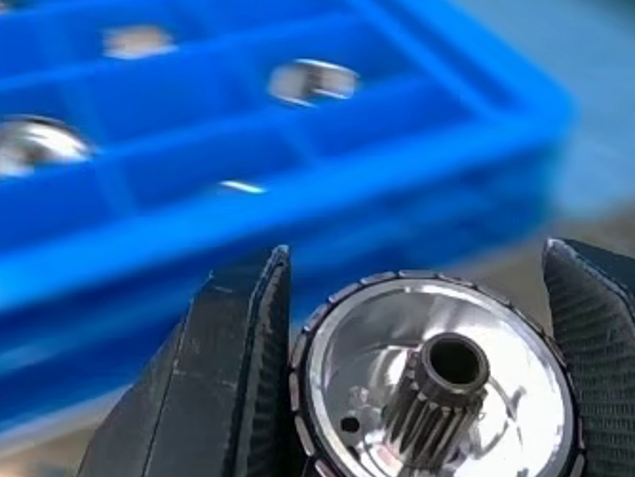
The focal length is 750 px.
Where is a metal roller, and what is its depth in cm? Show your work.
Location: (434, 403)
Edge pixels: (296, 437), (581, 441)
Size in pixels = √((581 − 296)² + (441 − 437)²) = 285 px
Physical size ≈ 3.1 cm
Distance from the camera = focal length × physical size / size in pixels = 750 × 3.1 / 285 = 8.2 cm
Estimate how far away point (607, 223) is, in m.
0.223
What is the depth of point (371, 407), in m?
0.084
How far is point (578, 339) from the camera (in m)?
0.088
